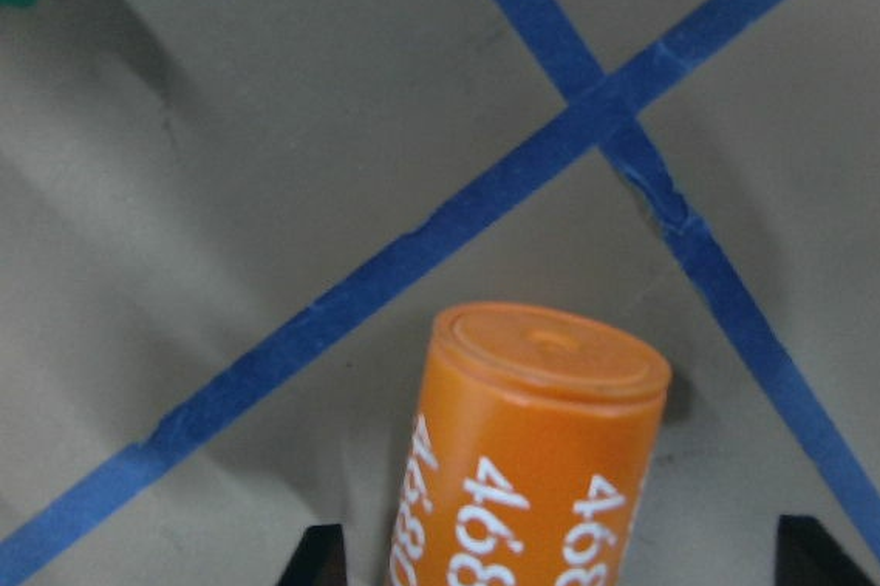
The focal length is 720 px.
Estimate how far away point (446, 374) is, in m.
0.131
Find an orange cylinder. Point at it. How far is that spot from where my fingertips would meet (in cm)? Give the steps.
Where the fingertips would meet: pixel (554, 538), depth ~ 16.0 cm
Orange cylinder: pixel (542, 401), depth ~ 12.4 cm
Forward = object depth - fingertip depth = 12.4 - 16.0 = -3.6 cm
Right of the fingertips ~ -0.5 cm
Down from the fingertips ~ -3.7 cm
Distance = sqrt(forward**2 + right**2 + down**2) = sqrt((-3.6)**2 + (-0.5)**2 + (-3.7)**2) = 5.2 cm
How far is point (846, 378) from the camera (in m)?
0.177
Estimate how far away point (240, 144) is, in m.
0.142
